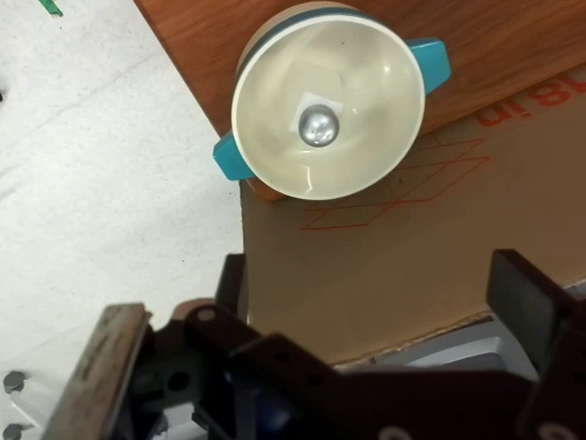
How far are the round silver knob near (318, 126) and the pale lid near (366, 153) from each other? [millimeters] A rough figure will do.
56 mm.

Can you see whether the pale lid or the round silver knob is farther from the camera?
The pale lid.

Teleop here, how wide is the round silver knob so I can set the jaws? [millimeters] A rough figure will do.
25 mm.

